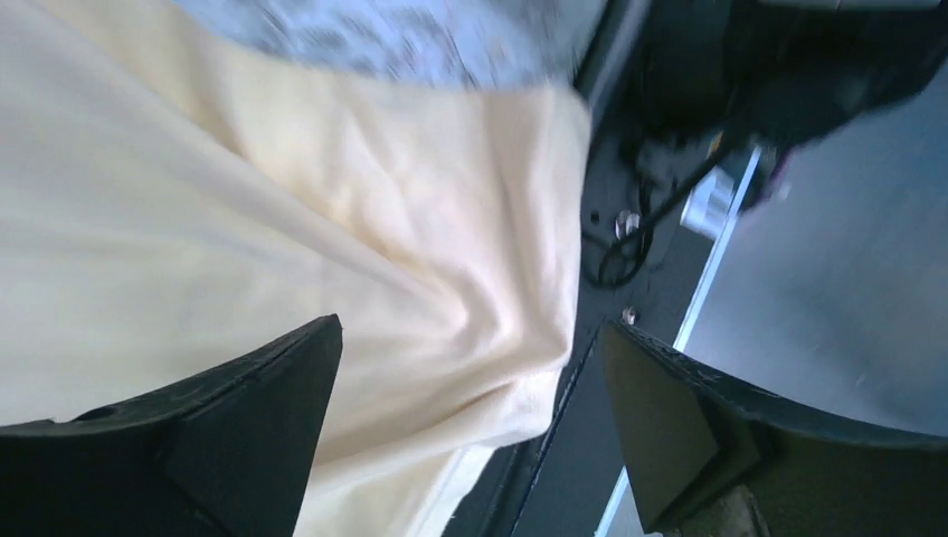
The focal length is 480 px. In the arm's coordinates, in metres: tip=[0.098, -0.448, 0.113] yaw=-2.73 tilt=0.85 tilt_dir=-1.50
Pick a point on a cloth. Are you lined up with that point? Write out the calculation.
Cloth: pixel (245, 195)
Where the gripper would land if lowered straight down: (402, 294)
Error right in the picture: about -0.071 m
Error up in the picture: about 0.047 m
Picture right, in the arm's axes = (cos(yaw), sin(yaw)) = (cos(-2.73), sin(-2.73)) = (-0.916, -0.400)
Picture up, in the arm's axes = (-sin(yaw), cos(yaw)) = (0.400, -0.916)
Move = error right * picture right + error up * picture up = -0.071 * (-0.916, -0.400) + 0.047 * (0.400, -0.916) = (0.084, -0.015) m
New position = tip + move = (0.098, -0.448) + (0.084, -0.015) = (0.182, -0.463) m
Length of the move = sqrt(0.084^2 + (-0.015)^2) = 0.085 m
Lined up (within 0.02 m)? 0.085 >= 0.02, so no
